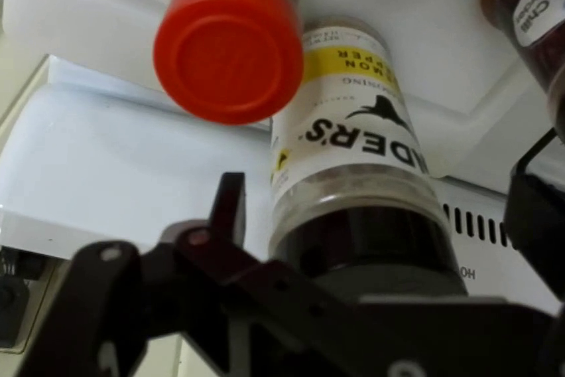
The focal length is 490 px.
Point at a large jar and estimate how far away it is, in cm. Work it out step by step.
Pixel: (227, 39)
Endpoints: (166, 11), (296, 11)
Size in pixels = 296 - 166 = 130 px
True size ~ 3.7 cm
Depth = focal length * true size / size in pixels = 490 * 3.7 / 130 = 13.9 cm
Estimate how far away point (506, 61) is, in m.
0.270
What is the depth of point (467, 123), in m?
0.300
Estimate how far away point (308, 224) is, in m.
0.160
